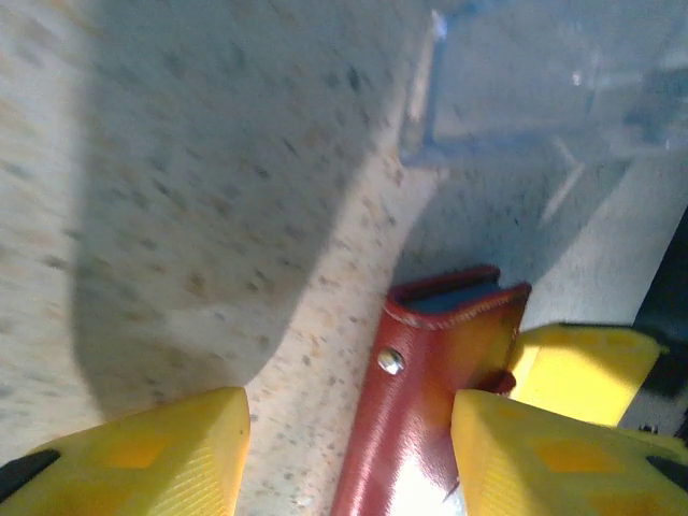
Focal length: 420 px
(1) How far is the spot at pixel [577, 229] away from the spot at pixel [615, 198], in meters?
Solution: 0.055 m
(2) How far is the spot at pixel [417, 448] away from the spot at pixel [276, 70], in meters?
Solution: 0.114 m
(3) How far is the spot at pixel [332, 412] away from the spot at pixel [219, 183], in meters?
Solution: 0.082 m
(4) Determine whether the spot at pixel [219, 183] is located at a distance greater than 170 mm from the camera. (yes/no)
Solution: No.
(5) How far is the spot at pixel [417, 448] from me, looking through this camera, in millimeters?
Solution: About 130 mm from the camera.
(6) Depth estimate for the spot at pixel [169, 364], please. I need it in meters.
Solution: The camera is 0.081 m from the spot at pixel [169, 364].
